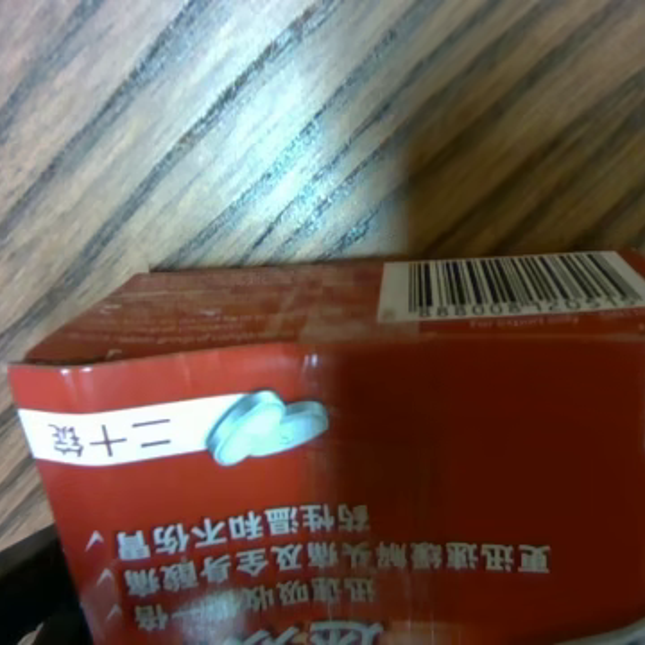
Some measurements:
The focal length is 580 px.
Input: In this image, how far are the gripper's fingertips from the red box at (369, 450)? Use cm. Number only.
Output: 4.1
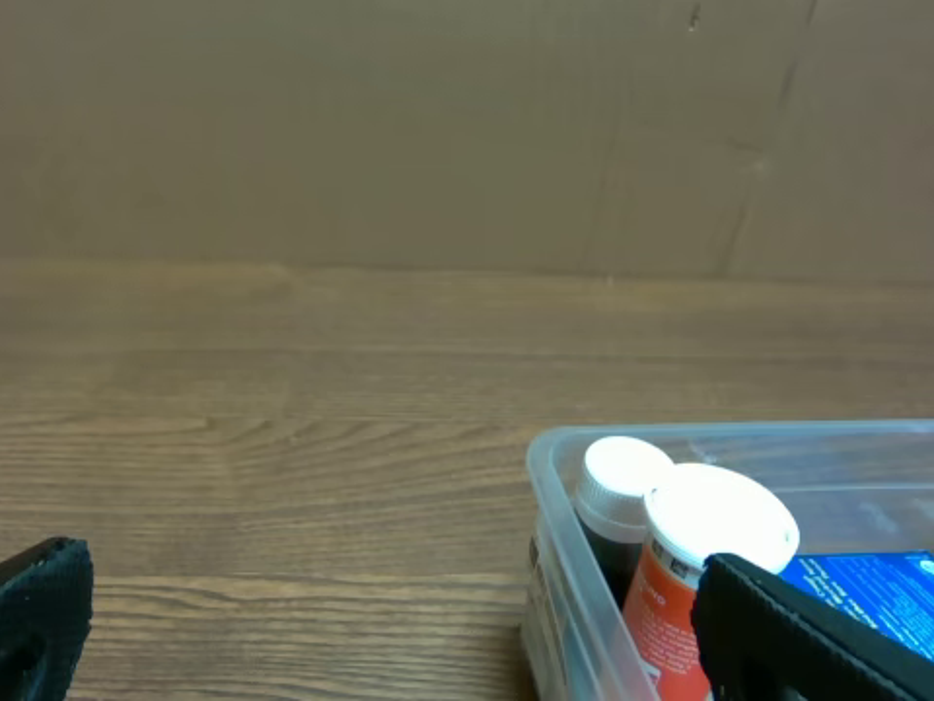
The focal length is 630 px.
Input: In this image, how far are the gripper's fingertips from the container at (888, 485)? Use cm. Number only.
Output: 28.5
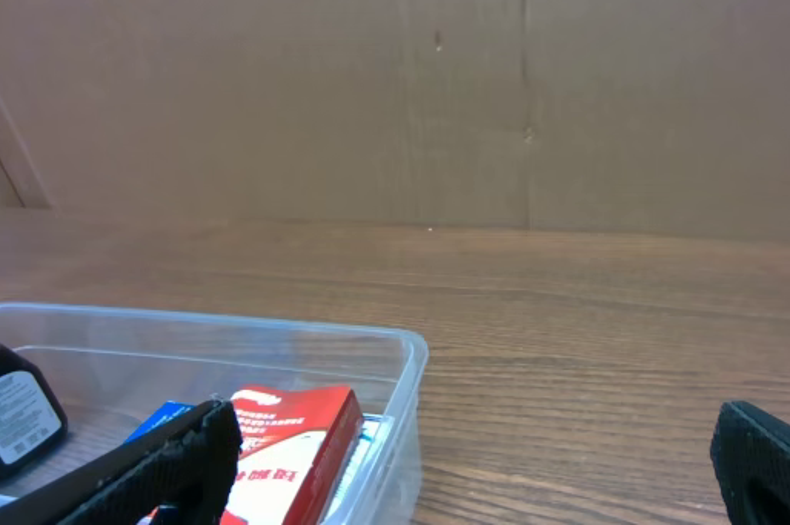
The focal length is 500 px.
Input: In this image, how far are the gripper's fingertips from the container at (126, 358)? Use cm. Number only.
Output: 34.3
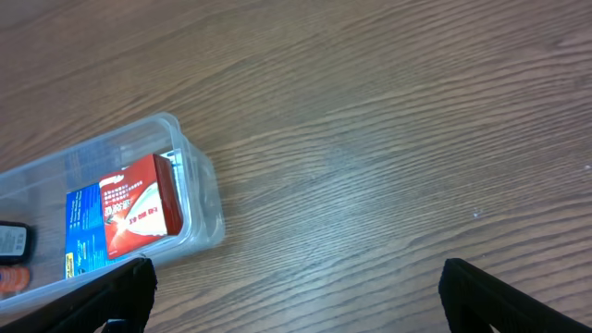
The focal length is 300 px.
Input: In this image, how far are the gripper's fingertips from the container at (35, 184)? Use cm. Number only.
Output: 38.5
